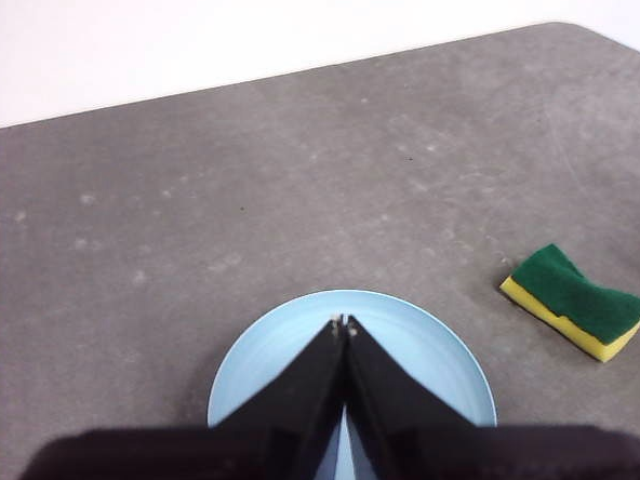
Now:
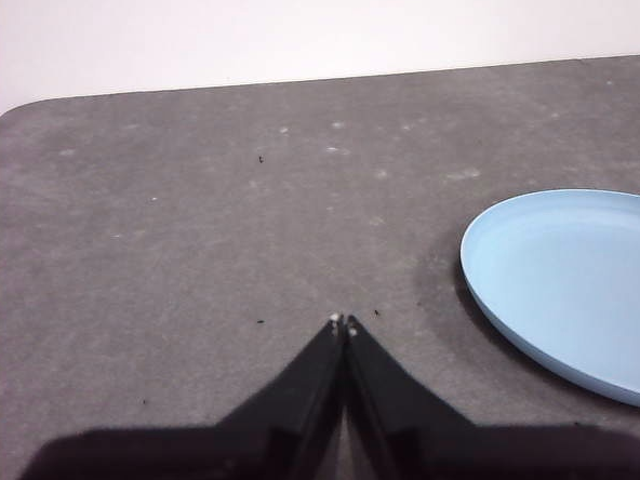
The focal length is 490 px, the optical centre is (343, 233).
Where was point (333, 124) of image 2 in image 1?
[82, 198]
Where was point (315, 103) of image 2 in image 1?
[58, 161]
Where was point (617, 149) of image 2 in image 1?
[364, 202]
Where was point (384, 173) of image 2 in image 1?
[141, 275]
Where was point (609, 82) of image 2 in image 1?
[364, 100]
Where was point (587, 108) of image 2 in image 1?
[342, 143]
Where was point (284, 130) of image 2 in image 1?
[21, 216]
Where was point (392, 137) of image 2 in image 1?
[151, 213]
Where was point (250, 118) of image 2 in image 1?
out of view
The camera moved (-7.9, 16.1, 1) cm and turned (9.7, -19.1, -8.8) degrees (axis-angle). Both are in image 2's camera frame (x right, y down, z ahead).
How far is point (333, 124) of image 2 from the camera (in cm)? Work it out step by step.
Match in image 1: (82, 198)
Lens distortion: small
Without the rotation = (82, 198) rotated by (-9.7, 19.1, 8.8) degrees = (267, 257)
Parallax in y = 257 - 124 = 133 px
Pixels from centre = 257 - 233 = 24 px
Depth = (focal length * move down - pixels from centre * move ahead) / parallax = (490 * 16.1 - 24 * 1) / 133 = (7889 - 24) / 133 = 7865 / 133 = 59.1 cm
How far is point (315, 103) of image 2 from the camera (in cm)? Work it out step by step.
Match in image 1: (58, 161)
Lens distortion: small
Without the rotation = (58, 161) rotated by (-9.7, 19.1, 8.8) degrees = (255, 223)
Parallax in y = 223 - 103 = 120 px
Pixels from centre = 223 - 233 = -10 px
Depth = (focal length * move down - pixels from centre * move ahead) / parallax = (490 * 16.1 - (-10) * 1) / 120 = (7889 - (-10)) / 120 = 7899 / 120 = 65.8 cm
